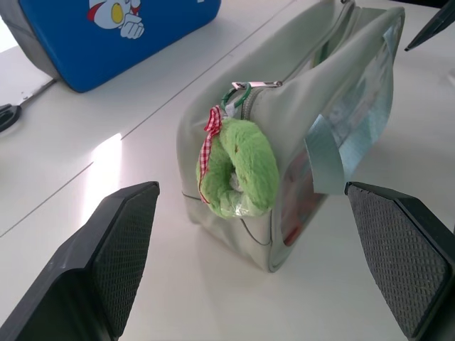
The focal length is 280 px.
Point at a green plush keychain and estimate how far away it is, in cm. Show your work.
Location: (236, 152)
Edge pixels: (214, 107), (250, 216)
Span in pixels = √((250 − 214)² + (216 − 107)²) = 115 px
Real span ≈ 6.5 cm
Distance from the camera = focal length × real span / span in pixels = 280 × 6.5 / 115 = 15.8 cm
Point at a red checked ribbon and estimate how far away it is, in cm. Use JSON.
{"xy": [212, 128], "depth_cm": 16.0}
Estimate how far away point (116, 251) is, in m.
0.068
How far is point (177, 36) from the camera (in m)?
0.522
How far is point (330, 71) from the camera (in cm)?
17.7
